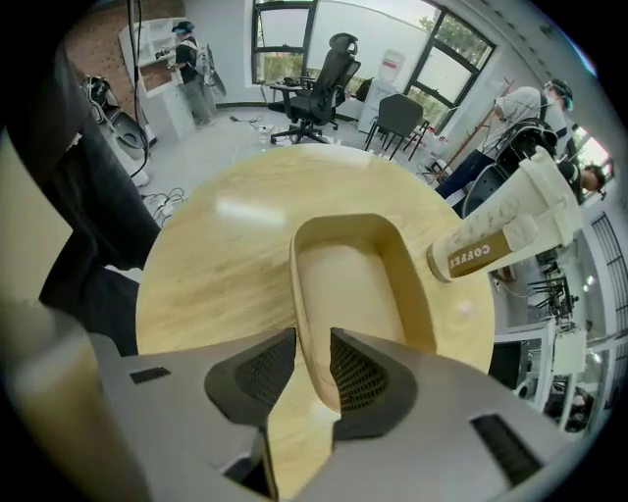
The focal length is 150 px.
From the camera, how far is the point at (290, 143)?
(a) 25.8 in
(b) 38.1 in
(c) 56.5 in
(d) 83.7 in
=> c
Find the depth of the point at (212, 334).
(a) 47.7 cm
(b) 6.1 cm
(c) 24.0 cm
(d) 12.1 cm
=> d
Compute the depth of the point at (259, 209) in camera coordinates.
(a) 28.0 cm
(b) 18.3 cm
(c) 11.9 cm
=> b
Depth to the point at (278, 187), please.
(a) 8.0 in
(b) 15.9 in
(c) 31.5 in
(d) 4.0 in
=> a
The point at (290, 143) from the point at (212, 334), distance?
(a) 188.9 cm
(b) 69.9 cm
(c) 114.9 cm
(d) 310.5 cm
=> a
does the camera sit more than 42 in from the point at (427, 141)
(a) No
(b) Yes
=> b
